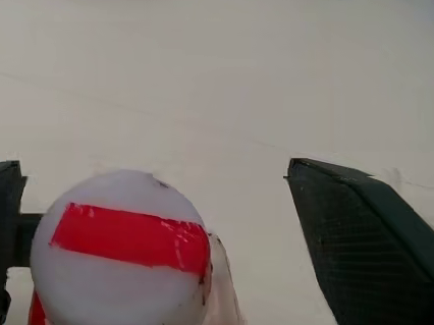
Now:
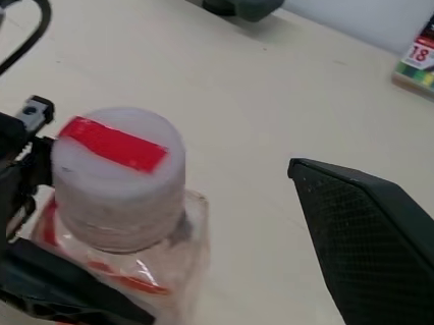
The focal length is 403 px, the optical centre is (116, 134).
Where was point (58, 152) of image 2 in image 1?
moved
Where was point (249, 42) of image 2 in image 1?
out of view
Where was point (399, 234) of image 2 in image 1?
on the gripper
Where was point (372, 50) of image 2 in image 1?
out of view
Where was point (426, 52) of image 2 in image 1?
out of view
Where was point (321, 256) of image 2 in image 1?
on the gripper
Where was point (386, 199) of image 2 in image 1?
on the gripper
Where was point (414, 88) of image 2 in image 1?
out of view
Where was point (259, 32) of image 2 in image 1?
out of view
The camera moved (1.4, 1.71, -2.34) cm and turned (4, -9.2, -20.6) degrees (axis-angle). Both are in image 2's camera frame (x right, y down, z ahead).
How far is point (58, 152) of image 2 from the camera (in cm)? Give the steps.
Match in image 1: it moved, so can't triangulate
Estimated depth ≈ 12.1 cm
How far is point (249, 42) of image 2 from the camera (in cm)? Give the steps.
Match in image 1: out of view, so can't triangulate
Estimated depth ≈ 56.0 cm
